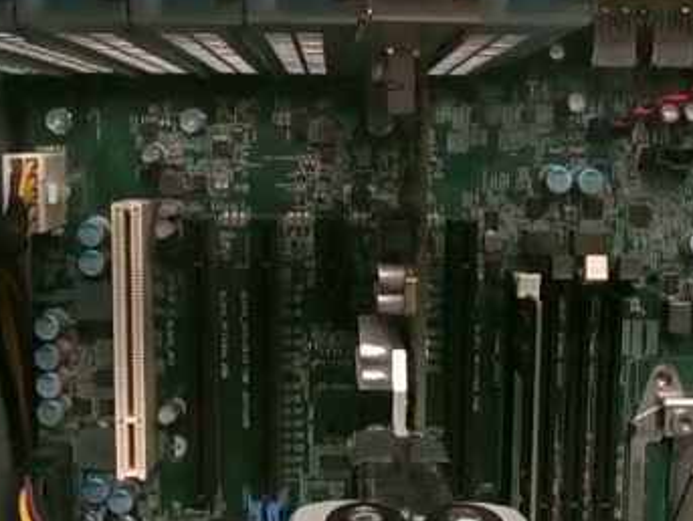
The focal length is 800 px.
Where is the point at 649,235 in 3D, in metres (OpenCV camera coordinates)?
(0.097, -0.008, 0.254)

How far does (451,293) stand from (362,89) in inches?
2.76

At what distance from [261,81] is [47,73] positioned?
63 millimetres

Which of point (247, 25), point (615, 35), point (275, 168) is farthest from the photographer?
point (275, 168)

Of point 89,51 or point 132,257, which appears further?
point 132,257

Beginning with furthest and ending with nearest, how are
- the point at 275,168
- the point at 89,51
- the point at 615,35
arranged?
the point at 275,168 > the point at 615,35 > the point at 89,51

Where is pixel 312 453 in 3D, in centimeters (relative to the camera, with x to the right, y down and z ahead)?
(-1.1, 6.2, 26.2)

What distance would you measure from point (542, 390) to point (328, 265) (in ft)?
0.260

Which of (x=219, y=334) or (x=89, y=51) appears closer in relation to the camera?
(x=89, y=51)

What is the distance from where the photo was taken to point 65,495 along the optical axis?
0.254m

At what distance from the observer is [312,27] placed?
145 millimetres

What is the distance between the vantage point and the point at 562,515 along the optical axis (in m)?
0.263

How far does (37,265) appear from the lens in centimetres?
25.3

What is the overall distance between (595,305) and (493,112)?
69mm

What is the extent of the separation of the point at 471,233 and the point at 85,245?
119 mm

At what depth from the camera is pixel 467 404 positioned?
0.257 m

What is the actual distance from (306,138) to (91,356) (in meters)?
0.098

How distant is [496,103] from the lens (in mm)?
248

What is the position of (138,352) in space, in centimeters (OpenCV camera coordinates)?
(-6.3, 2.8, 24.4)

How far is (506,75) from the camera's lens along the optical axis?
0.247 m

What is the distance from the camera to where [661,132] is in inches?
9.75

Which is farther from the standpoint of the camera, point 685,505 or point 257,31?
point 685,505

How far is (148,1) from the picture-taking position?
0.451ft
